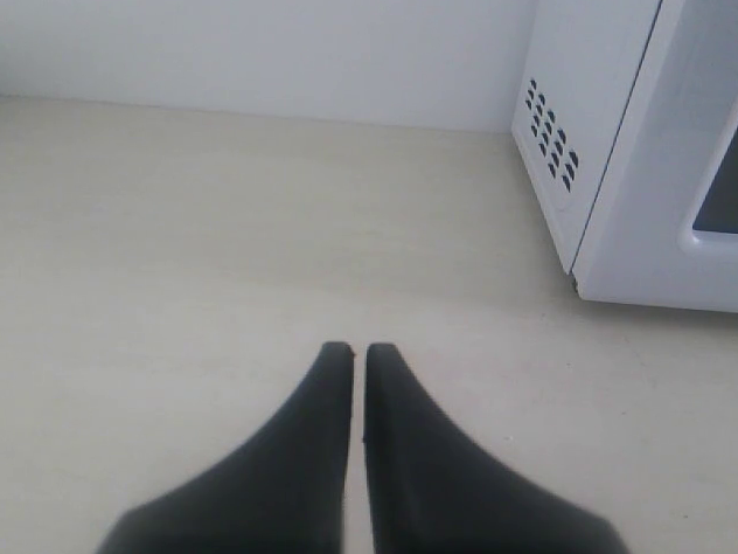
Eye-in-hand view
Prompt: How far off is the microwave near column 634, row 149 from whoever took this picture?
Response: 326 mm

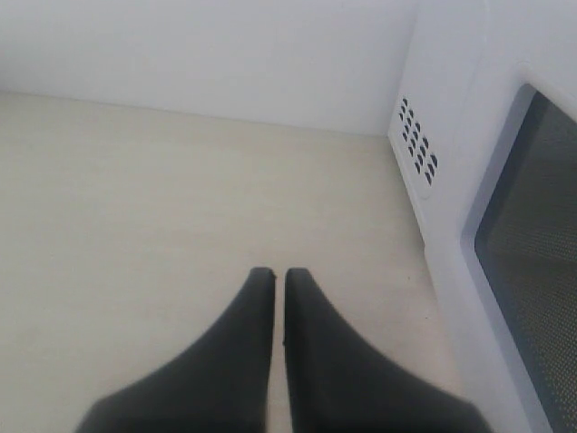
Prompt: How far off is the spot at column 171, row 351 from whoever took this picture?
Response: 332 mm

